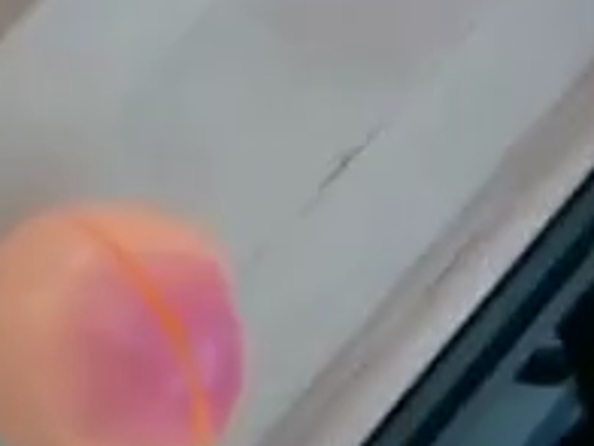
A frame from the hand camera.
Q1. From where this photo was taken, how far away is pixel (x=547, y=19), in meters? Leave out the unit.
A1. 0.257

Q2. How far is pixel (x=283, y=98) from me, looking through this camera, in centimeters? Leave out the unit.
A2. 22.3

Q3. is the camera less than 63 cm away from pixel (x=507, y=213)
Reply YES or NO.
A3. YES.

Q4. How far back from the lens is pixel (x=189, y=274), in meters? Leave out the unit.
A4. 0.179

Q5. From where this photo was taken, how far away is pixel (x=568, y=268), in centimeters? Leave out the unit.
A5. 26.8

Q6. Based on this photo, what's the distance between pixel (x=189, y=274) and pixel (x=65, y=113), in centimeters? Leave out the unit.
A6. 4.5

